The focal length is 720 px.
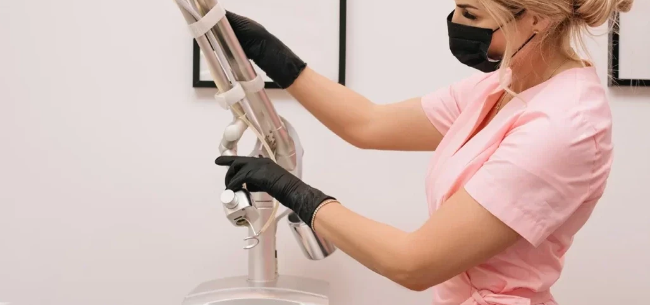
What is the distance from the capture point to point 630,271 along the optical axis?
1.55m

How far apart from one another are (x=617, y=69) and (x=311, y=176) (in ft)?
2.27

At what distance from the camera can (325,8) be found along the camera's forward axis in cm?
148

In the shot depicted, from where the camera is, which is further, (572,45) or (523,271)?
(572,45)

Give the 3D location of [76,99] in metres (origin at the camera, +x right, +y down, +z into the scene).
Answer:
(-0.51, -0.11, 1.49)

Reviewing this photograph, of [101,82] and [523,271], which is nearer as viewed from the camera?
[523,271]

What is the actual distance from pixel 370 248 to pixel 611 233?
2.51ft

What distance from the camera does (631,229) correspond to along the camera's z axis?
5.09 ft

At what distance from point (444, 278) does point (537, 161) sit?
0.21 meters

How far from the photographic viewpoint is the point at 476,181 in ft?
3.16

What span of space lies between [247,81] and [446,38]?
0.53 metres

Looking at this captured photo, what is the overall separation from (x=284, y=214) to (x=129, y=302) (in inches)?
18.4

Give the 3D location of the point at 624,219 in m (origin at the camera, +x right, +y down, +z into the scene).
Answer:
(0.65, 0.15, 1.55)

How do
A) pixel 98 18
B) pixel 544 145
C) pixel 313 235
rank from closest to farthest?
pixel 544 145 → pixel 313 235 → pixel 98 18

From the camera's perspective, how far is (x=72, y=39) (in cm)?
148

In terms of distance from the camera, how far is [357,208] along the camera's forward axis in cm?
152

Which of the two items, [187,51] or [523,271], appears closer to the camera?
[523,271]

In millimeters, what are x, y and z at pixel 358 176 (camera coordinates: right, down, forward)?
(70, 52, 1514)

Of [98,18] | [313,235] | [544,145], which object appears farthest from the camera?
[98,18]

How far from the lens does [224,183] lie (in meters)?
1.50

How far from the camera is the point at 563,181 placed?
961 millimetres

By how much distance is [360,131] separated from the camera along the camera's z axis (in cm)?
133

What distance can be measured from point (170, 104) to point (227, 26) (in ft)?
1.35
